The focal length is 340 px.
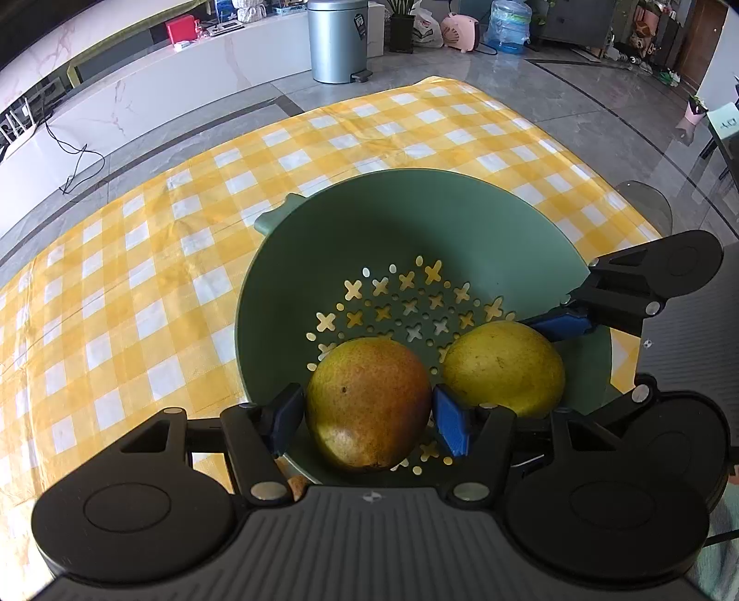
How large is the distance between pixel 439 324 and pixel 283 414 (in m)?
0.160

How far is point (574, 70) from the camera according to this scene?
167.8 cm

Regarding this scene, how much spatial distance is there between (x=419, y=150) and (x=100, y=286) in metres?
0.364

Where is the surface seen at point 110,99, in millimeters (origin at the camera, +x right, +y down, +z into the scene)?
(-1053, -845, 890)

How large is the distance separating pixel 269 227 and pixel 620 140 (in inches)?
70.34

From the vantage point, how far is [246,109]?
3.787 feet

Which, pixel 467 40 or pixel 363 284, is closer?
pixel 363 284

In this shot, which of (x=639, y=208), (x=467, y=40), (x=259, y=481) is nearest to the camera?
(x=259, y=481)

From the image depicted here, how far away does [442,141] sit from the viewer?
1.184 ft

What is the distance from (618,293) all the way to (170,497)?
176mm

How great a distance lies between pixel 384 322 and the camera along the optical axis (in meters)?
0.249

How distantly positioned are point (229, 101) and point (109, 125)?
55.2 centimetres

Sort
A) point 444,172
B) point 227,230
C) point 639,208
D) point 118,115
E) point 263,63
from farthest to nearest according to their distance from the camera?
point 263,63, point 118,115, point 639,208, point 227,230, point 444,172

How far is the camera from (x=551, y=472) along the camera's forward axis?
0.061 m

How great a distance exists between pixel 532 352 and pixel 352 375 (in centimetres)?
8.7

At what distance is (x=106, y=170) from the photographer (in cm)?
101.3

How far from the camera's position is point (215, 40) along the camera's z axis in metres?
0.984

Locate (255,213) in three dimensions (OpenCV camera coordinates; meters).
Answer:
(-0.107, -0.089, 0.301)

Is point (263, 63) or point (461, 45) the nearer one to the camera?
point (263, 63)

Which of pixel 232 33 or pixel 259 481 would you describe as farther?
pixel 232 33

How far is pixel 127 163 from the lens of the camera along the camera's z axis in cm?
102.0

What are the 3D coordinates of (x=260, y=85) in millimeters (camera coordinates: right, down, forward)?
(-500, -1016, 1271)

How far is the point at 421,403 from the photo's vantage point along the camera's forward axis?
136 millimetres
